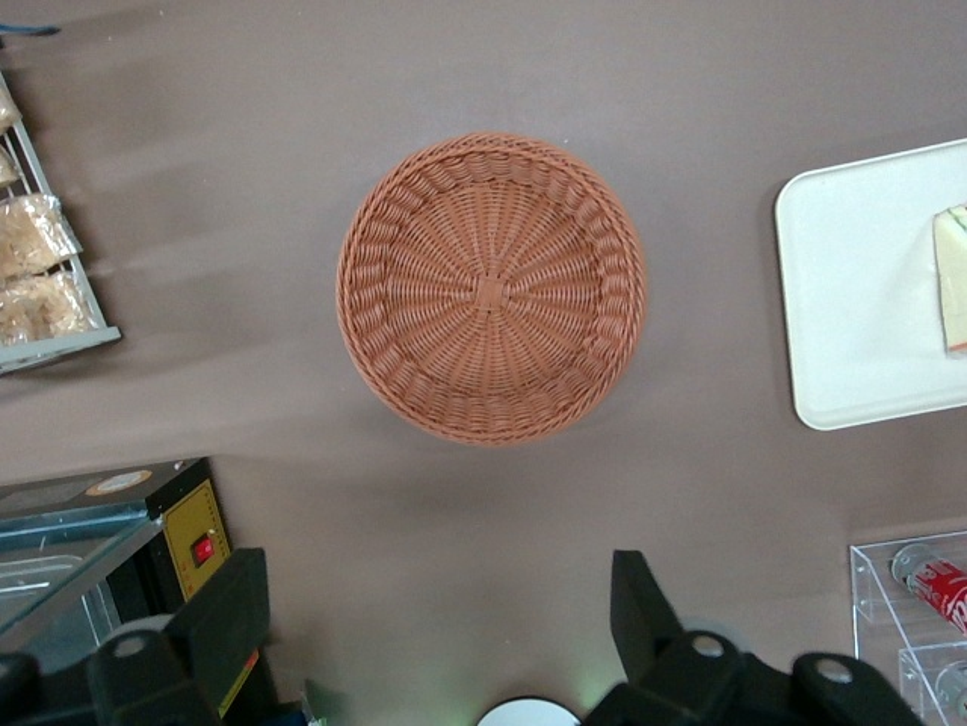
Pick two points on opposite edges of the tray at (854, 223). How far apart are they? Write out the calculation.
True size ≈ 26.7 cm
Edges: (869, 159), (894, 417)
Apparent size = √((894 − 869)² + (417 − 159)²) = 259 px
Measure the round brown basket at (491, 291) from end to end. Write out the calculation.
True size ≈ 29.1 cm
Edges: (491, 133), (491, 443)
Apparent size = 443 − 133 = 310 px
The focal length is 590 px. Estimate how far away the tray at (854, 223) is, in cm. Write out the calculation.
Distance from the camera = focal length × true size ÷ apparent size = 590 × 26.7 ÷ 259 = 60.8 cm
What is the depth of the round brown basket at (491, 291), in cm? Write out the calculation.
Distance from the camera = focal length × true size ÷ apparent size = 590 × 29.1 ÷ 310 = 55.4 cm
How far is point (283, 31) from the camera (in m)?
0.56
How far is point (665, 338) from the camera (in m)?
0.61
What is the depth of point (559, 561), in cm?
67.3
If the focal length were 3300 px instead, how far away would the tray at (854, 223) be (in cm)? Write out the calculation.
Distance from the camera = focal length × true size ÷ apparent size = 3300 × 26.7 ÷ 259 = 340.2 cm
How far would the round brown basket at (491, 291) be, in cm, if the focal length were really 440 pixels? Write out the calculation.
Distance from the camera = focal length × true size ÷ apparent size = 440 × 29.1 ÷ 310 = 41.3 cm
